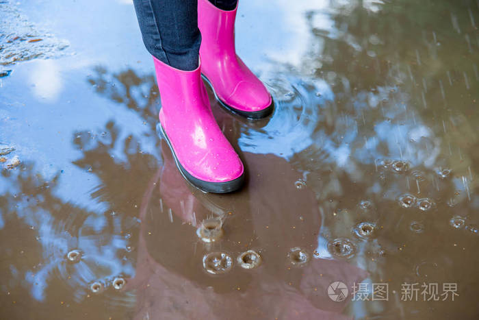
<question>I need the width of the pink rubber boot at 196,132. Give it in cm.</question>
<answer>9 centimetres</answer>
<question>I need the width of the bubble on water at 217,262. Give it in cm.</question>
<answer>4 centimetres</answer>
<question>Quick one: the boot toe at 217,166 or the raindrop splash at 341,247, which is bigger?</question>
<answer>the boot toe</answer>
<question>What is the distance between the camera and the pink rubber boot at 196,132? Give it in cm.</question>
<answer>107 centimetres</answer>
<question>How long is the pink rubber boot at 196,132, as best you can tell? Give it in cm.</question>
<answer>26 centimetres</answer>
